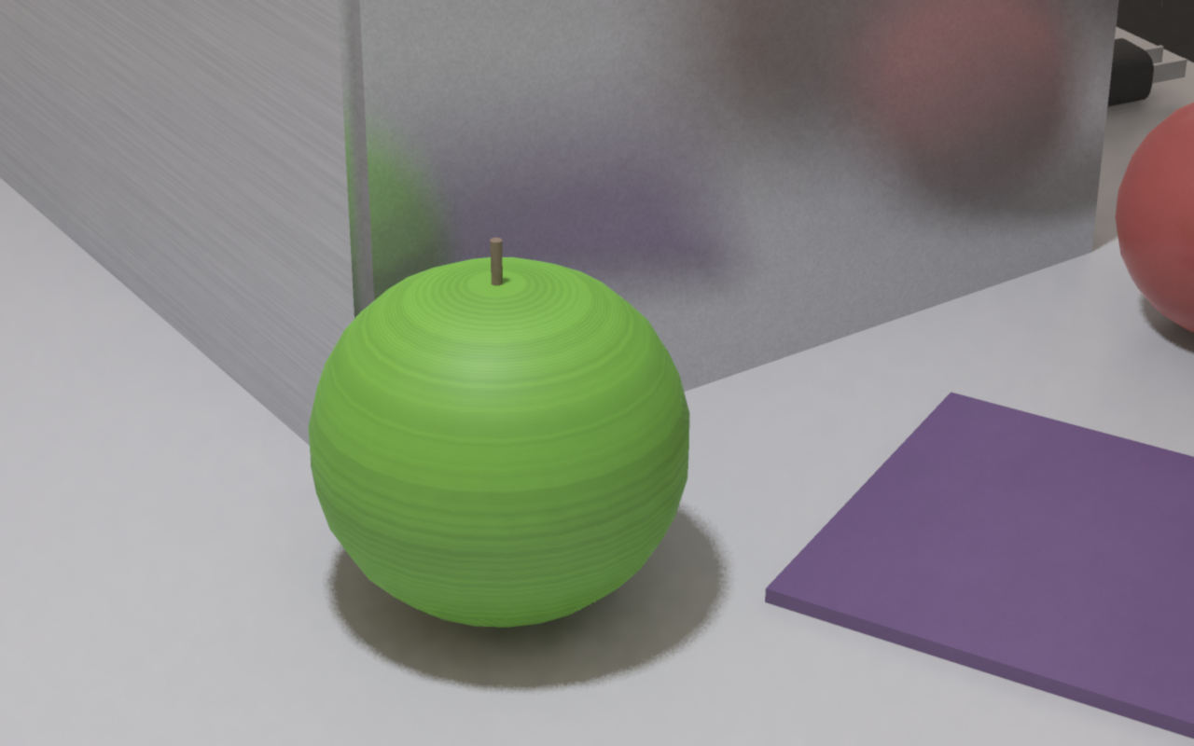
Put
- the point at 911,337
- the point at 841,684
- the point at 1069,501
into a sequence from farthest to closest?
the point at 911,337 → the point at 1069,501 → the point at 841,684

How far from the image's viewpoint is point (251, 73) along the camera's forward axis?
1.908 ft

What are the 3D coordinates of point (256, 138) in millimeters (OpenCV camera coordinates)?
(-82, -56, 589)

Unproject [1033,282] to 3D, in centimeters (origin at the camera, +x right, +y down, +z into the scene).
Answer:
(12.3, -2.6, 69.4)

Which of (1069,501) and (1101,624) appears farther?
(1069,501)

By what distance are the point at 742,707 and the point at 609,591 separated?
0.038 m

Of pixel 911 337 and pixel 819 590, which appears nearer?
pixel 819 590

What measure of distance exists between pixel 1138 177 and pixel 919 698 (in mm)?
187

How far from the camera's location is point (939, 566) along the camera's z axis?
1.834 ft

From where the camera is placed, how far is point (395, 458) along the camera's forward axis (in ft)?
1.652

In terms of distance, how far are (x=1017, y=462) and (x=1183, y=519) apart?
0.044 metres

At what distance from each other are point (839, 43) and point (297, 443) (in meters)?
0.169

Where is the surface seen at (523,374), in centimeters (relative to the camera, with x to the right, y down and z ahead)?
(-1.5, 0.0, 50.2)

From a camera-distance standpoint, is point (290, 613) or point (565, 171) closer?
point (290, 613)

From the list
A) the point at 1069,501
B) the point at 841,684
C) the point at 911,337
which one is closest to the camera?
the point at 841,684

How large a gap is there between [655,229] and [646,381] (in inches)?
3.95

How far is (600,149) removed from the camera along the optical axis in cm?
58.9

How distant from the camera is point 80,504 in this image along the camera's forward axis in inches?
23.20

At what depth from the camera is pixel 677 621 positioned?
1.792ft

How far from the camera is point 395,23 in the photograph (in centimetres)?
54.1

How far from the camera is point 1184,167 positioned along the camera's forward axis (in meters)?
0.630

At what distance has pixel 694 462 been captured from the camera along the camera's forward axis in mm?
607

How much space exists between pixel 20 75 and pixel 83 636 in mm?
233
